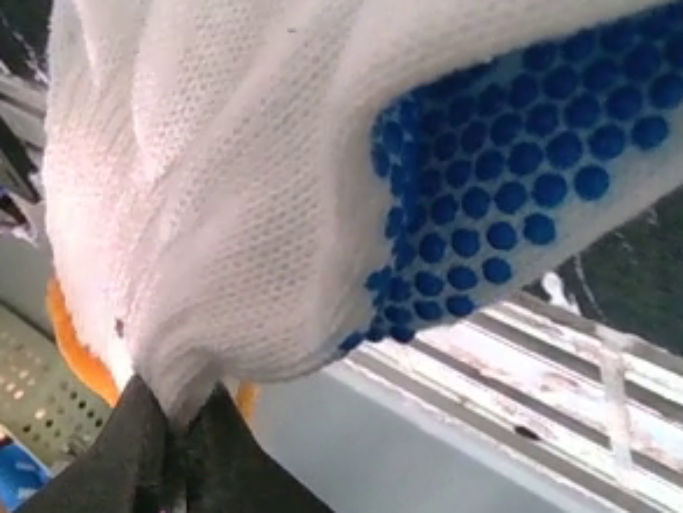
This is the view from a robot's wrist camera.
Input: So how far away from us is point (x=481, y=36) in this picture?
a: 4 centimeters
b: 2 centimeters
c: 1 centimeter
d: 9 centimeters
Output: d
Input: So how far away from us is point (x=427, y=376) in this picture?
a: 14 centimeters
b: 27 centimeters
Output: b
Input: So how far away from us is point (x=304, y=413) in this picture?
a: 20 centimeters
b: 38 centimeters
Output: b
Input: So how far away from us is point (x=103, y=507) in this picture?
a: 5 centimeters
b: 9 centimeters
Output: b
